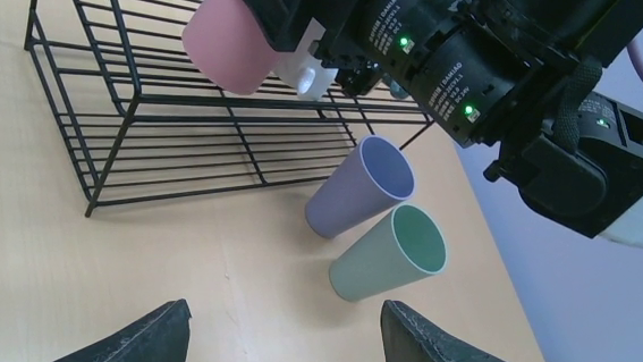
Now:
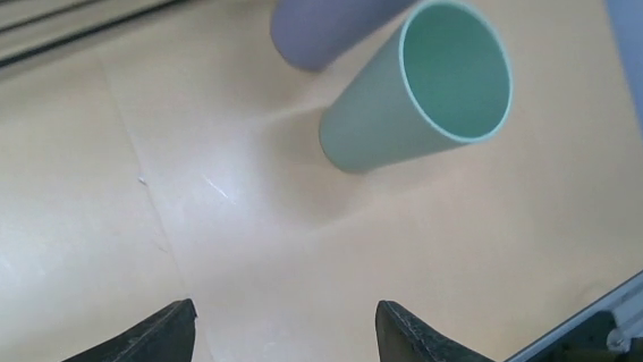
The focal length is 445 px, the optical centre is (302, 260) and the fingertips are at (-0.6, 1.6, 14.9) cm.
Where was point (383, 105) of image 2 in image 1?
[377, 251]
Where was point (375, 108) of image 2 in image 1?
[374, 253]
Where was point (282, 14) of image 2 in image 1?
[315, 203]
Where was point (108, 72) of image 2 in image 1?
[217, 214]
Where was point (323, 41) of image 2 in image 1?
[341, 219]
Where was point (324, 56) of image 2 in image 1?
[337, 229]
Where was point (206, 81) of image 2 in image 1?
[267, 231]
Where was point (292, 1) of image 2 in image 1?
[323, 195]
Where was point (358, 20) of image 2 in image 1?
[365, 209]
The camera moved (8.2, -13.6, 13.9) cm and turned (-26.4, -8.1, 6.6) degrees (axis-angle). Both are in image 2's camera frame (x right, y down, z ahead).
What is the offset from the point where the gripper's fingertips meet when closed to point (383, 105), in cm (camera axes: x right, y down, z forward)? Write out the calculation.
Match in image 1: (377, 251)
Lens distortion: small
Corrected for the turn = (377, 251) rotated by (26.4, 8.1, -6.6) degrees = (445, 8)
Shift in y = 8 - 105 = -97 px
Pixels from centre = 8 - 260 = -252 px
Depth = (focal length * move down - pixels from centre * move ahead) / shift = (445 * (-13.6) - (-252) * 13.9) / (-97) = (-6052 - (-3502.8)) / (-97) = -2549.2 / (-97) = 26.3 cm
Right of the camera = (x - centre x) * depth / focal length = (383 - 302) * 26.3 / 445 = 4.8 cm
Down from the camera = (y - centre y) * depth / focal length = (105 - 260) * 26.3 / 445 = -9.2 cm
Offset = (right, down, depth) - fingertips = (4.8, -9.2, 26.3) - (-0.6, 1.6, 14.9) = (5.4, -10.8, 11.4) cm
Would the fingertips close on that exact spot? no
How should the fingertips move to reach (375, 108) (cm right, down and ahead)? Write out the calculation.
Match in image 1: (374, 253)
Lens distortion: small
Corrected for the turn = (374, 253) rotated by (26.4, 8.1, -6.6) degrees = (441, 11)
Shift in y = 11 - 108 = -97 px
Pixels from centre = 11 - 260 = -249 px
Depth = (focal length * move down - pixels from centre * move ahead) / shift = (445 * (-13.6) - (-249) * 13.9) / (-97) = (-6052 - (-3461.1)) / (-97) = -2590.9 / (-97) = 26.7 cm
Right of the camera = (x - centre x) * depth / focal length = (375 - 302) * 26.7 / 445 = 4.4 cm
Down from the camera = (y - centre y) * depth / focal length = (108 - 260) * 26.7 / 445 = -9.1 cm
Offset = (right, down, depth) - fingertips = (4.4, -9.1, 26.7) - (-0.6, 1.6, 14.9) = (5.0, -10.7, 11.8) cm
Would the fingertips close on that exact spot? no
